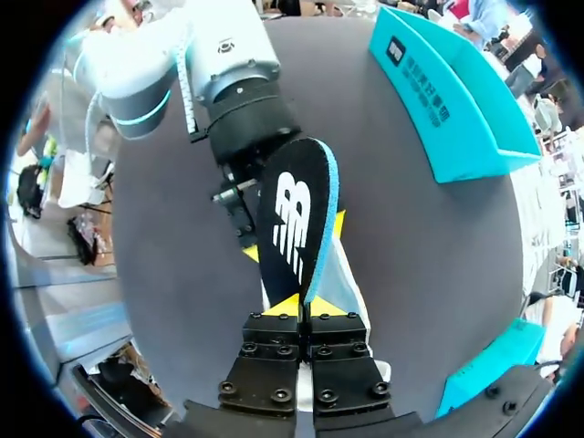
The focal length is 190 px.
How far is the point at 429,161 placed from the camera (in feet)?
0.88

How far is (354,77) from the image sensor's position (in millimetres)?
286

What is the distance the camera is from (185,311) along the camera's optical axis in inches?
9.57

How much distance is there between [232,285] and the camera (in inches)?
9.80

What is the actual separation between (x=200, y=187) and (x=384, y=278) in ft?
1.01

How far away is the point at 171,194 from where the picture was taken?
0.856 feet

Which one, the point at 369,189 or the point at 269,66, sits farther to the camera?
the point at 369,189

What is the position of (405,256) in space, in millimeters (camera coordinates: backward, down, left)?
(-254, 48, -148)

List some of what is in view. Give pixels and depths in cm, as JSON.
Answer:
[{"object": "black insole", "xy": [297, 228], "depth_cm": 11.0}]

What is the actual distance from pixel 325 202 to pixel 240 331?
0.25m

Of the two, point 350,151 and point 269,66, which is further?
point 350,151

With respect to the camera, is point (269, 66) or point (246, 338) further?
point (269, 66)

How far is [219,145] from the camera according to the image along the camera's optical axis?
0.416 ft

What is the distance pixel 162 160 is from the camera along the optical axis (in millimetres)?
267

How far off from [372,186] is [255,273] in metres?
0.21

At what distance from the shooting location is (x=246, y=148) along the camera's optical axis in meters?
0.12

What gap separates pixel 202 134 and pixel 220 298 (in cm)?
22.0

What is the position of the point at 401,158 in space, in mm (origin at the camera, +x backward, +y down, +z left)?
(-269, -106, -154)
